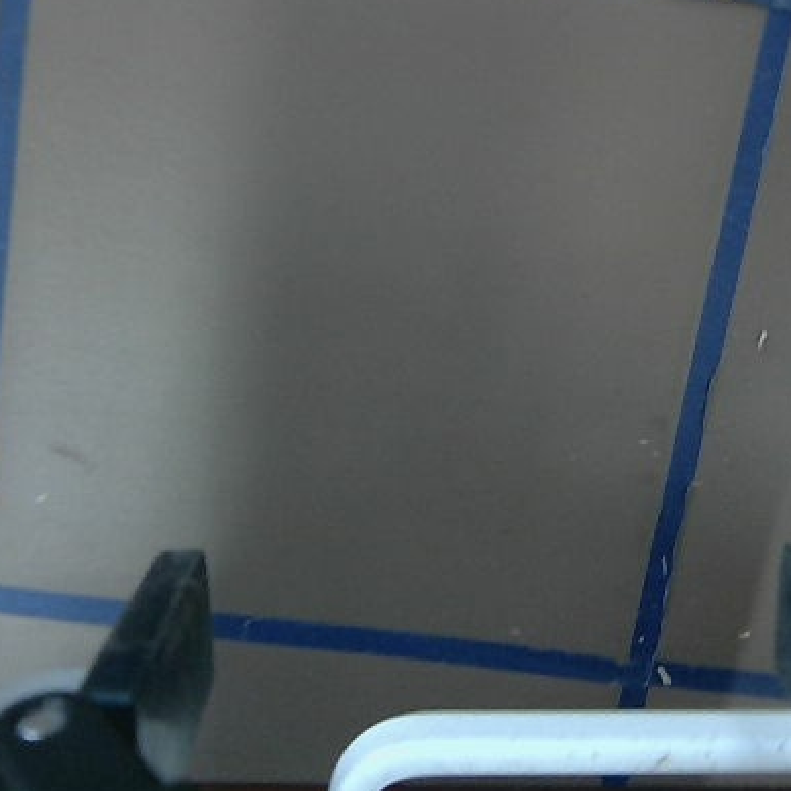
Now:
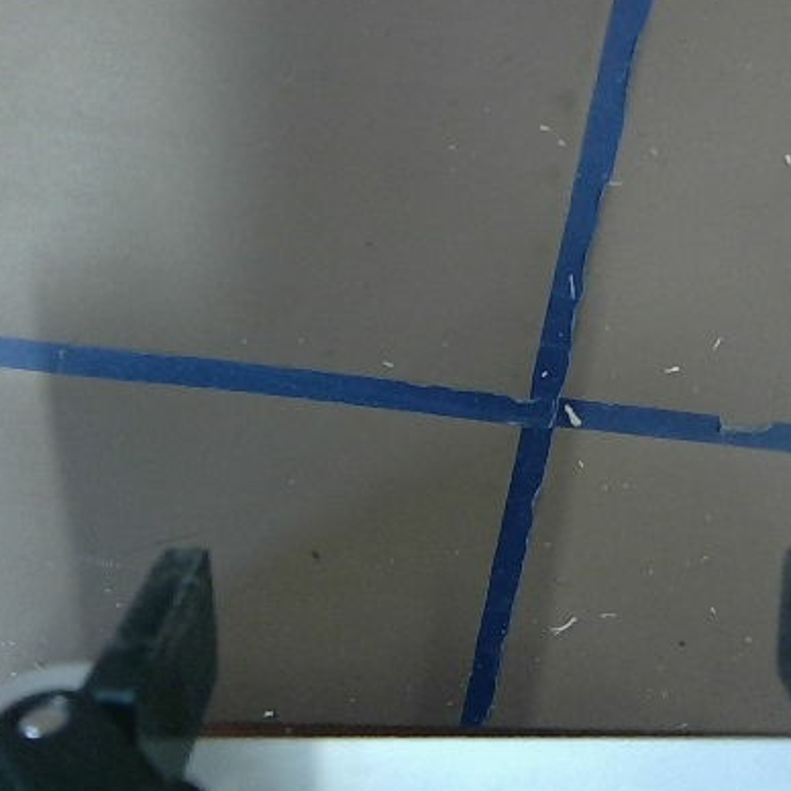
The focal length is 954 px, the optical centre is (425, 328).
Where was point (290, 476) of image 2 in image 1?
hidden
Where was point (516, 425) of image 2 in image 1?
[618, 684]
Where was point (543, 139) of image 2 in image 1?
[641, 452]
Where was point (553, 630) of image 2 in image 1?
out of view
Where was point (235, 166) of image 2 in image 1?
[404, 471]
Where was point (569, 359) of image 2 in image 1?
[662, 627]
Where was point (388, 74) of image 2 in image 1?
[526, 404]
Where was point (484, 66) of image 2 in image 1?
[597, 398]
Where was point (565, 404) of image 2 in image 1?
[658, 666]
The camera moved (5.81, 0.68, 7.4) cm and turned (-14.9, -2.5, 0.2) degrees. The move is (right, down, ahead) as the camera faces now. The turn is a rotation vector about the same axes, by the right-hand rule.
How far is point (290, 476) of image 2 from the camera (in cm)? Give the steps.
In image 1: hidden, so can't triangulate
Depth by eye ≈ 29.3 cm
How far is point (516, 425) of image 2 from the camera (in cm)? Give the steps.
In image 1: (618, 684)
Lens distortion: small
Corrected for the turn = (618, 684) rotated by (14.9, 2.5, -0.2) degrees = (650, 422)
Disparity in x = 650 - 516 = 134 px
Pixels from centre = 650 - 425 = 225 px
Depth = (focal length × move right - pixels from centre × move ahead) / disparity = (954 × 5.81 - 225 × 7.4) / 134 = (5542.74 - 1665) / 134 = 3877.74 / 134 = 28.9 cm
